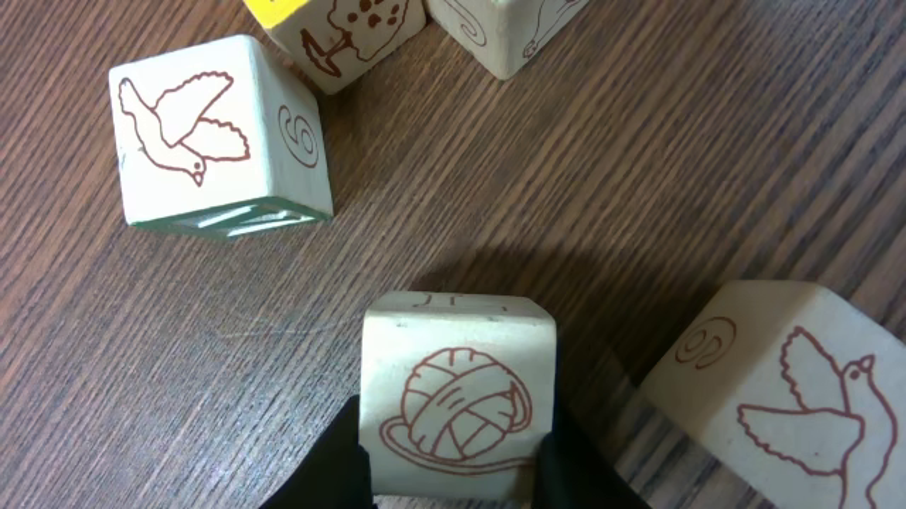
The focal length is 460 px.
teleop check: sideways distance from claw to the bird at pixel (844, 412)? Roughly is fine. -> My estimate is 6 centimetres right.
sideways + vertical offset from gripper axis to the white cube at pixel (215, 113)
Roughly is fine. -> Go 4 centimetres left and 6 centimetres up.
